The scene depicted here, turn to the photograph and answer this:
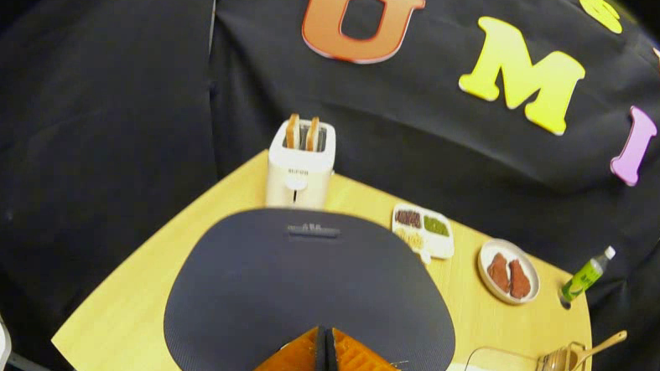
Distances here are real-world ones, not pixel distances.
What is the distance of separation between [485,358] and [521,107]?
2.164 ft

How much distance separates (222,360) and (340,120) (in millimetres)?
680

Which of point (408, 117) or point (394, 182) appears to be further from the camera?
point (394, 182)

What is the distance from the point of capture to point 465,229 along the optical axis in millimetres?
610

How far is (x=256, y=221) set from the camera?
24.4 centimetres

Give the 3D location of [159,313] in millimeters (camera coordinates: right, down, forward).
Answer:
(-250, 198, 288)

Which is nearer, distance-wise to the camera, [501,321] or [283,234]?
[283,234]

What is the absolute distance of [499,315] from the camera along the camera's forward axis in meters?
0.387

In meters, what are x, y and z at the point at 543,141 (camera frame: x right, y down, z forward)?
(0.576, -0.166, 0.559)

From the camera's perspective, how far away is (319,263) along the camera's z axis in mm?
213

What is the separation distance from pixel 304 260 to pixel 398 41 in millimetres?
621

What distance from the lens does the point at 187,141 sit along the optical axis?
76.2cm

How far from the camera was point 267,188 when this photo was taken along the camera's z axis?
472 millimetres

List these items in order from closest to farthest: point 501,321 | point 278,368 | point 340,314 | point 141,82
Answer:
point 278,368, point 340,314, point 501,321, point 141,82

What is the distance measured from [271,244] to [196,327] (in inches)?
4.06

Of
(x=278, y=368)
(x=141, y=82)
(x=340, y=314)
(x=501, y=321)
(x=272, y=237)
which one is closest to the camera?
(x=278, y=368)

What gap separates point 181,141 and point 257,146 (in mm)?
249

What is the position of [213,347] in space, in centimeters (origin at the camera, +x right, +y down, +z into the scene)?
(-7.6, 11.2, 12.8)

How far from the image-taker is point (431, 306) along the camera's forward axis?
0.616 feet

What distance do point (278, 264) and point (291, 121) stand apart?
37.3 cm

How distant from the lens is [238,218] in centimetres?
24.2

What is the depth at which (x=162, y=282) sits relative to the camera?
33.2cm

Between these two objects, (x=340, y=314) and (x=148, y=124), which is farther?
(x=148, y=124)
